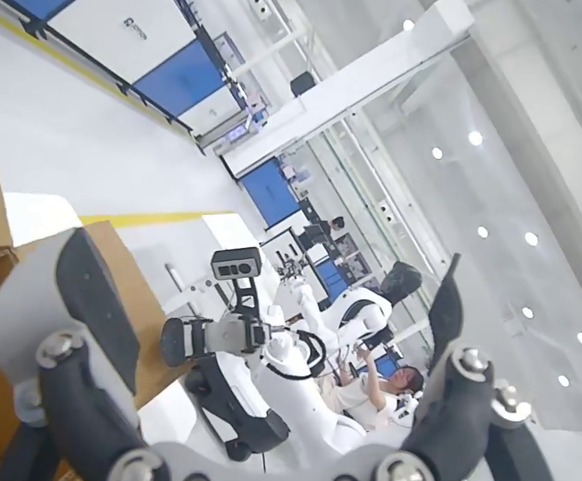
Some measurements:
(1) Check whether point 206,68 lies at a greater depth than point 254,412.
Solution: yes
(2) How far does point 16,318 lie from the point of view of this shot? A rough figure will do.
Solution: It's 7cm away.
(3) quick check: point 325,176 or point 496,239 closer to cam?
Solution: Going with point 496,239.
